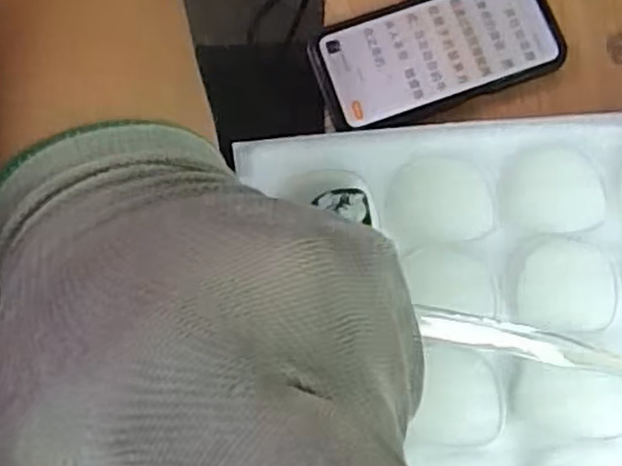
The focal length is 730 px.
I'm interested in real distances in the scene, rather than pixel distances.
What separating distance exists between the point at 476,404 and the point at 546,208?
0.101 meters

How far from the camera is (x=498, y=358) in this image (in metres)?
0.351

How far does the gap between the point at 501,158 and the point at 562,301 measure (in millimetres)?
76

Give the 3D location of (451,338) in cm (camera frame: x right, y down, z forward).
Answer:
(6.9, 5.0, 35.4)

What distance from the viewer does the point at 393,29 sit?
0.483 m

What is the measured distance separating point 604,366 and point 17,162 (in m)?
0.277

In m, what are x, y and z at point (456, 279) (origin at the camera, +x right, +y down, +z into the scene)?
(0.073, 0.022, 0.358)

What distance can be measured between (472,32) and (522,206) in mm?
172

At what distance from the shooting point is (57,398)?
0.126m

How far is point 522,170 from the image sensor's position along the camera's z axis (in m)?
0.360

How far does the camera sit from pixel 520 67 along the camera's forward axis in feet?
1.543

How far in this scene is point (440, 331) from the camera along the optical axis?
0.355m

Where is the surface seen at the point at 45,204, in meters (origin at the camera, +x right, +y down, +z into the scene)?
(-0.061, -0.007, 0.175)

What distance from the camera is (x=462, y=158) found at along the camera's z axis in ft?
1.193

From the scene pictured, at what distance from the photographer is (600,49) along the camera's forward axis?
0.478 metres

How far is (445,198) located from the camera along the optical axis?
0.364 m
